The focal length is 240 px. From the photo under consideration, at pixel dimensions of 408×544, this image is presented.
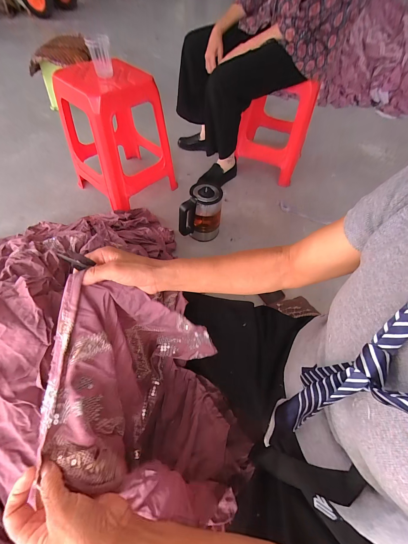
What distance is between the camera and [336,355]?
0.853 feet

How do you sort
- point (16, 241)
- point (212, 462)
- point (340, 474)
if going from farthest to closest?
point (16, 241) > point (212, 462) > point (340, 474)

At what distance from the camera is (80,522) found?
0.677ft

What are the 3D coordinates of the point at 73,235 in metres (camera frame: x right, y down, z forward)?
(-0.358, -0.101, 0.668)

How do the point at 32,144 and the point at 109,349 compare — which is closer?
the point at 109,349

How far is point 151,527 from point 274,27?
3.935 feet

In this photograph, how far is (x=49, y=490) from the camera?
223 mm

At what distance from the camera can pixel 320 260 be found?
0.307m

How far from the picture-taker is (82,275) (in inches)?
11.76

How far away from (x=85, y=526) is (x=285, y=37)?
1.172 metres

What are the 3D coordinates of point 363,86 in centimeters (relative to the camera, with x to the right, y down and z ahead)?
(113.6, -132.1, 173.7)

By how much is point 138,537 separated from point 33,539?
3.58 inches

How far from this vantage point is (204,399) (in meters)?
0.512

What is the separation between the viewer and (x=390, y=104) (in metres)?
1.685

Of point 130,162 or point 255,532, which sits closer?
point 255,532

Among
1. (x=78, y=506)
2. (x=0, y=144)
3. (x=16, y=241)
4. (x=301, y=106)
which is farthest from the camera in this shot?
(x=0, y=144)

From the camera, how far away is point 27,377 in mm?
389

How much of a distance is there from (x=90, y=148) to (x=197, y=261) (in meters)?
0.969

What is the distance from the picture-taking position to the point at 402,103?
165.4 cm

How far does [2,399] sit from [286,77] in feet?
3.707

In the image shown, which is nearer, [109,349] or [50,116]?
[109,349]

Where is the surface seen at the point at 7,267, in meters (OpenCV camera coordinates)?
(-0.417, -0.009, 0.515)

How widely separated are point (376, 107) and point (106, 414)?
235.9 cm
